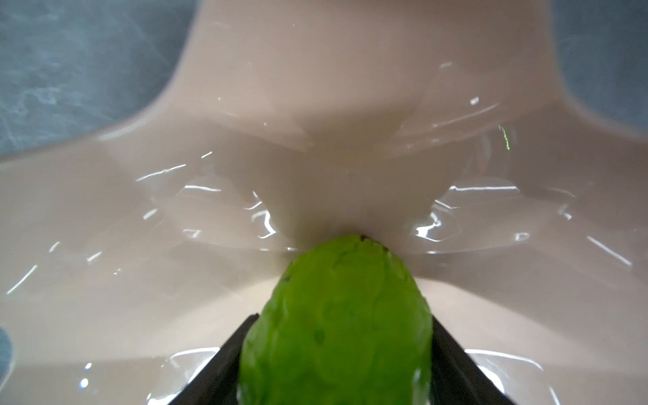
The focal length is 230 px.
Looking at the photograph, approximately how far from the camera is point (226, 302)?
0.09 metres

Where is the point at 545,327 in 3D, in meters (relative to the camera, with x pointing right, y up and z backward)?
(0.085, -0.051, -0.093)

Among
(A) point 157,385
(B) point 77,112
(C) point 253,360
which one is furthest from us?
(A) point 157,385

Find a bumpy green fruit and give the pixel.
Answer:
(336,316)

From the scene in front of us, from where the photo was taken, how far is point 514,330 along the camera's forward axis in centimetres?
9.5

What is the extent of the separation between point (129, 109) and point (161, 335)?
0.09m

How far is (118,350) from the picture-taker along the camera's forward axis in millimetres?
104

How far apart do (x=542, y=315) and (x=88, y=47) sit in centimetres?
20.1

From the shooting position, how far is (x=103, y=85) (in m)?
0.09

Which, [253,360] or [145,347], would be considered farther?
[145,347]

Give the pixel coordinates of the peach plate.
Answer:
(316, 105)

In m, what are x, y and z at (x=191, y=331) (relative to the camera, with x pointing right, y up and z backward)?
(-0.067, -0.058, -0.103)

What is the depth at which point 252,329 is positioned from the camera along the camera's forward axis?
74mm

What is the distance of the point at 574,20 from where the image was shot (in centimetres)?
7.8

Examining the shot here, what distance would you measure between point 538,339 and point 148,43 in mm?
190

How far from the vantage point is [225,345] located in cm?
7.5

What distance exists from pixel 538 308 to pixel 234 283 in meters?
0.12

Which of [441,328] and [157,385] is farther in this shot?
[157,385]

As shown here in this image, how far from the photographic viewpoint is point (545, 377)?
10.3 centimetres
